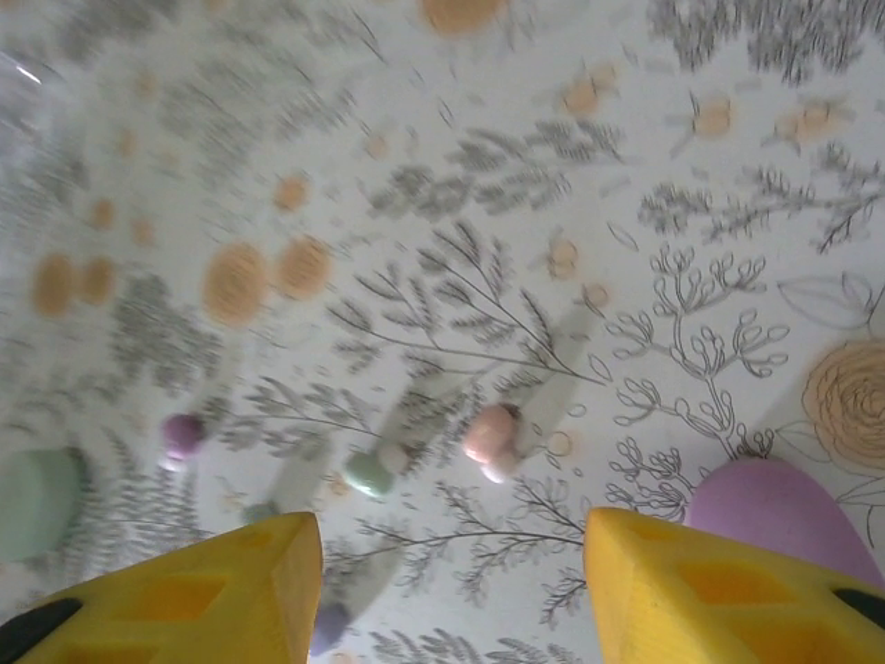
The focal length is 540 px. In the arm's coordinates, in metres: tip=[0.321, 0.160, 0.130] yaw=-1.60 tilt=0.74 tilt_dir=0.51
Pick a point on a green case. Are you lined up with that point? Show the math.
Green case: at (35, 501)
Going straight down, the gripper lands at: (582, 481)
Error right in the picture ≈ -0.272 m
Error up in the picture ≈ -0.015 m
Picture right, in the arm's axes = (cos(yaw), sin(yaw)) = (cos(-1.60), sin(-1.60)) = (-0.029, -1.000)
Picture up, in the arm's axes = (-sin(yaw), cos(yaw)) = (1.000, -0.029)
Move = error right × picture right + error up × picture up = -0.272 × (-0.029, -1.000) + (-0.015) × (1.000, -0.029) = (-0.007, 0.272) m
Target = tip + move = (0.321, 0.160) + (-0.007, 0.272) = (0.314, 0.432) m
Length of the move = √((-0.007)² + 0.272²) = 0.272 m
Lined up (within 0.02 m)? 0.272 ≥ 0.02, so no
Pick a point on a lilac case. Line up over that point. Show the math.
Lilac case: at (781, 519)
Going straight down, the gripper lands at: (582, 481)
Error right in the picture ≈ 0.057 m
Error up in the picture ≈ -0.007 m
Picture right, in the arm's axes = (cos(yaw), sin(yaw)) = (cos(-1.60), sin(-1.60)) = (-0.029, -1.000)
Picture up, in the arm's axes = (-sin(yaw), cos(yaw)) = (1.000, -0.029)
Move = error right × picture right + error up × picture up = 0.057 × (-0.029, -1.000) + (-0.007) × (1.000, -0.029) = (-0.009, -0.057) m
Target = tip + move = (0.321, 0.160) + (-0.009, -0.057) = (0.312, 0.103) m
Length of the move = √((-0.009)² + (-0.057)²) = 0.058 m
Lined up already (within 0.02 m)? 0.058 ≥ 0.02, so no
